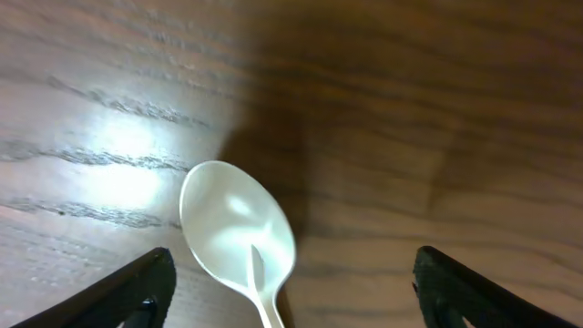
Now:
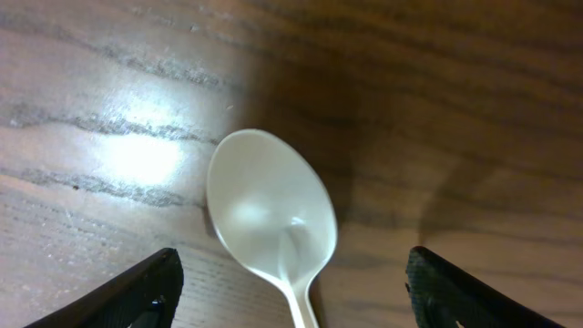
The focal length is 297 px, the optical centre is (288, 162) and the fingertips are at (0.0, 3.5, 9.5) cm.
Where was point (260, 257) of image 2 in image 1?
[230, 270]
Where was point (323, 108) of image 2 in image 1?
[277, 140]
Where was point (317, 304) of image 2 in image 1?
[285, 312]
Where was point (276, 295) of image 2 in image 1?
[247, 304]
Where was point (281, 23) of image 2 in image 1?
[238, 72]
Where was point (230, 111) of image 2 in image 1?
[199, 143]
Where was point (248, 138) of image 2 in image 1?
[213, 168]
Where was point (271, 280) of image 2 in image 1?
[241, 290]
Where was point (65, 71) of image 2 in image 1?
[54, 112]
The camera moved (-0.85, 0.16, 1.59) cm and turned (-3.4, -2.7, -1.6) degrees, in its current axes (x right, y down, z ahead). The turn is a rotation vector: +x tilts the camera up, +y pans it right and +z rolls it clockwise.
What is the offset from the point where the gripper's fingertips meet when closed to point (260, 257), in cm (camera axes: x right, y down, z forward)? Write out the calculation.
Same point in image 1: (230, 270)
Lens distortion: small
With the camera's turn undone = (230, 270) rotated by (3.4, 2.7, 1.6) degrees = (243, 248)
Shift in x = 243 - 260 = -17 px
Pixels from centre = 243 - 288 = -45 px
Depth = (focal length × move right - pixels from centre × move ahead) / shift = (297 × (-0.85) - (-45) × 1.59) / (-17) = (-252.45 - (-71.55)) / (-17) = -180.9 / (-17) = 10.6 cm
Right of the camera = (x - centre x) × depth / focal length = (260 - 288) × 10.6 / 297 = -1.0 cm
Down from the camera = (y - centre y) × depth / focal length = (257 - 162) × 10.6 / 297 = 3.4 cm
Offset = (right, down, depth) - fingertips = (-1.0, 3.4, 10.6) - (0.0, 3.5, 9.5) = (-1.0, -0.1, 1.1) cm
Between the fingers? maybe
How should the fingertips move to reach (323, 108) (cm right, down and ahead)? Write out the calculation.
Same point in image 1: (277, 140)
Lens distortion: small
With the camera's turn undone = (277, 140) rotated by (3.4, 2.7, 1.6) degrees = (292, 122)
Shift in x = 292 - 323 = -31 px
Pixels from centre = 292 - 288 = 4 px
Depth = (focal length × move right - pixels from centre × move ahead) / shift = (297 × (-0.85) - 4 × 1.59) / (-31) = (-252.45 - 6.36) / (-31) = -258.81 / (-31) = 8.3 cm
Right of the camera = (x - centre x) × depth / focal length = (323 - 288) × 8.3 / 297 = 1.0 cm
Down from the camera = (y - centre y) × depth / focal length = (108 - 162) × 8.3 / 297 = -1.5 cm
Offset = (right, down, depth) - fingertips = (1.0, -1.5, 8.3) - (0.0, 3.5, 9.5) = (1.0, -5.0, -1.2) cm
Between the fingers? no
